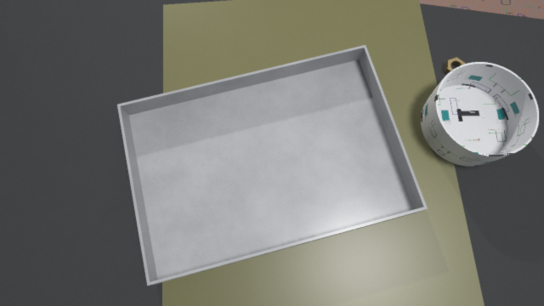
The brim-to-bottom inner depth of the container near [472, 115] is 3.7 centimeters.
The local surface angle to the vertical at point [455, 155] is 4°.
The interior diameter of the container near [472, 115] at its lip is 8.2 centimeters.
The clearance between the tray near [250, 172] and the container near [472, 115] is 3.0 centimeters.
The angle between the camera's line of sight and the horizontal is 74°.
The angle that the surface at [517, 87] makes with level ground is 89°.
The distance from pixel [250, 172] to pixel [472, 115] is 21.2 centimeters.
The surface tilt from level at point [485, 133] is 0°.
